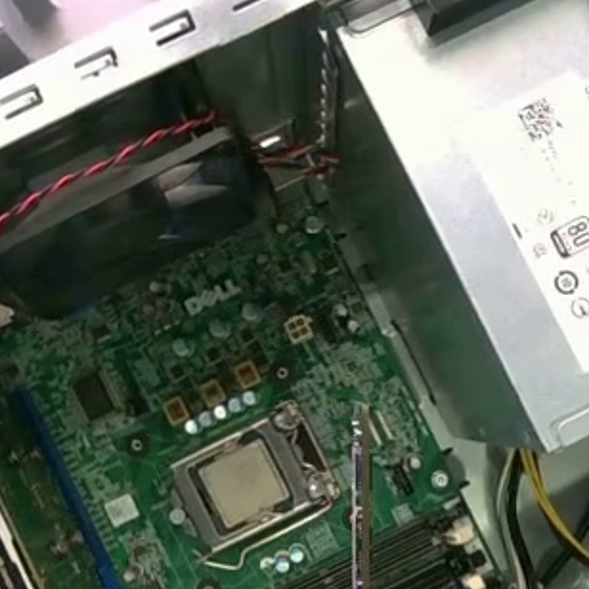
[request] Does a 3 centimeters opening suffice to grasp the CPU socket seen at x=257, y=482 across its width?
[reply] No.
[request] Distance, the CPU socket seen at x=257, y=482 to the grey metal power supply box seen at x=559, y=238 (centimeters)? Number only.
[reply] 18.3
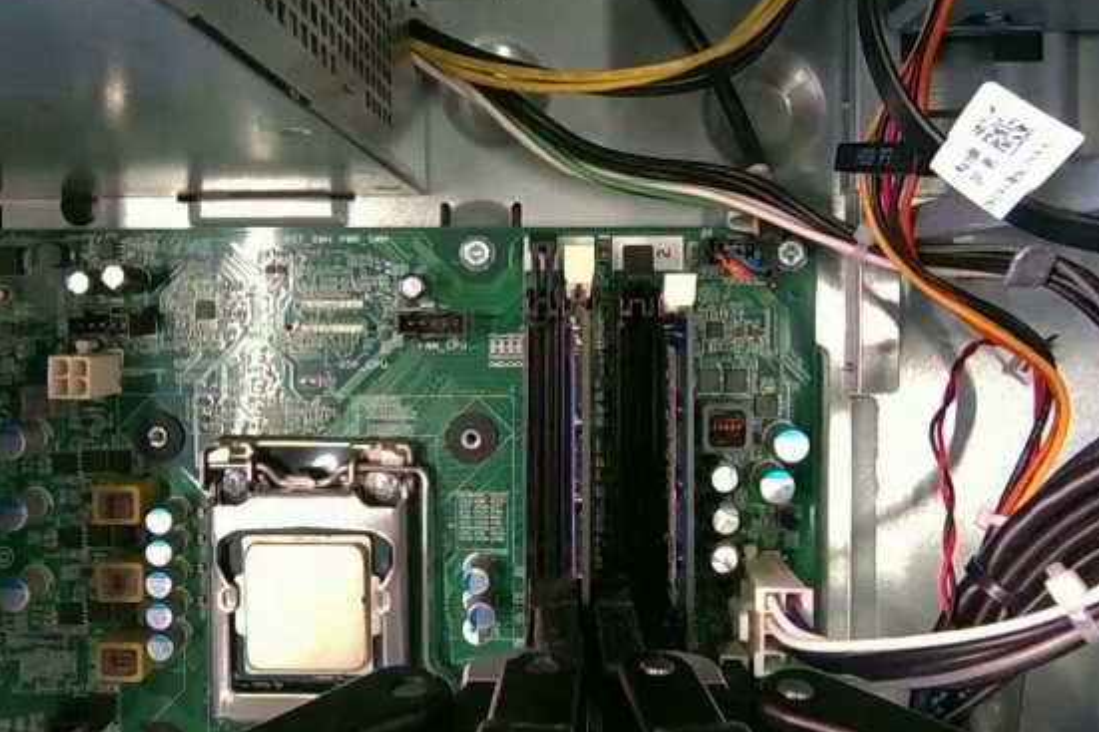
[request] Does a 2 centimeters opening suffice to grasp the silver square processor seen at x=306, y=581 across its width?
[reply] No.
